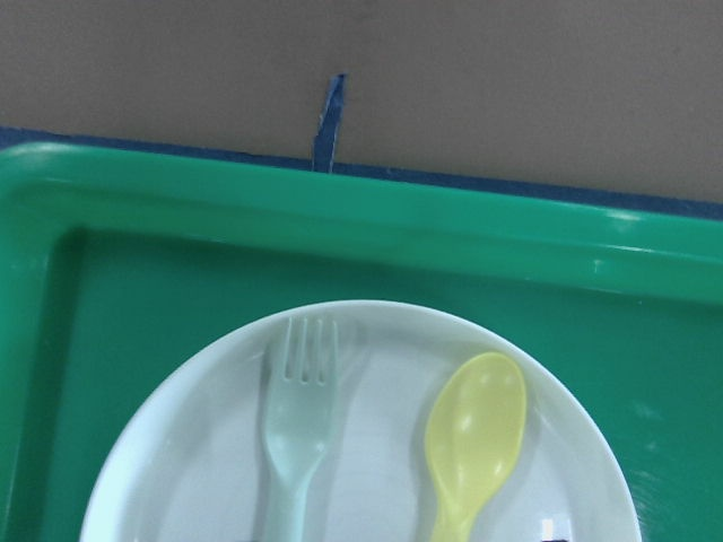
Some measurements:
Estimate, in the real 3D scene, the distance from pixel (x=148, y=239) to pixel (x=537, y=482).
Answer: I get 170 mm.
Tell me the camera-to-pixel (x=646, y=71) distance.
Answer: Approximately 208 mm.
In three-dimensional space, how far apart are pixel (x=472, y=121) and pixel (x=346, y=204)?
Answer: 71 mm
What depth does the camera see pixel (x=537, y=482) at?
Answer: The camera is 189 mm from pixel (x=537, y=482).
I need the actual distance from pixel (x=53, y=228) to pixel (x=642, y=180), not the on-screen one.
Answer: Around 226 mm.
